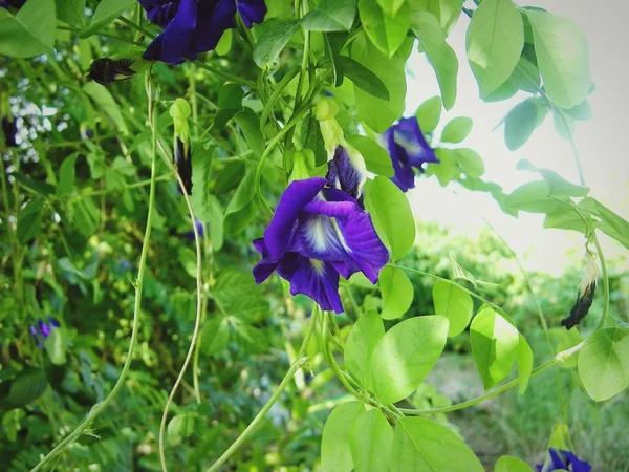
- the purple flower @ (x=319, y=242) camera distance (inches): 14.2
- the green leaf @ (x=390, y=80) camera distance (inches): 14.8
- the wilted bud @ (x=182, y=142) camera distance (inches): 18.4
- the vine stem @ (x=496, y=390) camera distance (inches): 15.8
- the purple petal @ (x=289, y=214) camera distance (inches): 13.7
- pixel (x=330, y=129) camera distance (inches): 15.1
